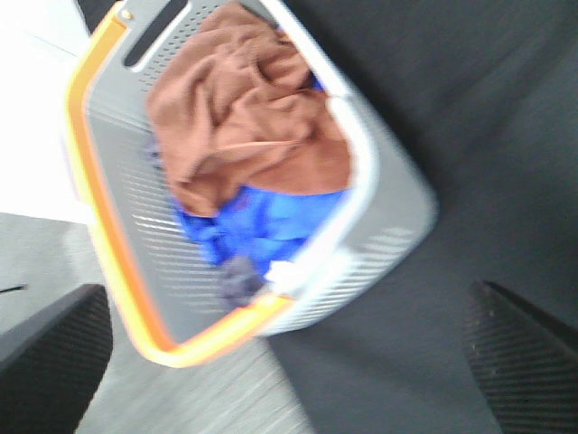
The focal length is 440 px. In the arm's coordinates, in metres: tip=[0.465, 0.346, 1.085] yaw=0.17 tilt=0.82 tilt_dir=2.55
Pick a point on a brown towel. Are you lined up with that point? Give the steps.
Brown towel: pixel (245, 117)
Spot straight below the gripper: (518, 290)
Error right in the picture: about -0.251 m
Error up in the picture: about 0.183 m
Picture right, in the arm's axes = (cos(yaw), sin(yaw)) = (cos(0.17), sin(0.17)) = (0.986, 0.169)
Picture up, in the arm's axes = (-sin(yaw), cos(yaw)) = (-0.169, 0.986)
Move = error right * picture right + error up * picture up = -0.251 * (0.986, 0.169) + 0.183 * (-0.169, 0.986) = (-0.278, 0.138) m
Target = tip + move = (0.465, 0.346) + (-0.278, 0.138) = (0.187, 0.484) m
Distance to move = sqrt((-0.278)^2 + 0.138^2) = 0.310 m
Lined up (within 0.02 m)? 0.310 >= 0.02, so no
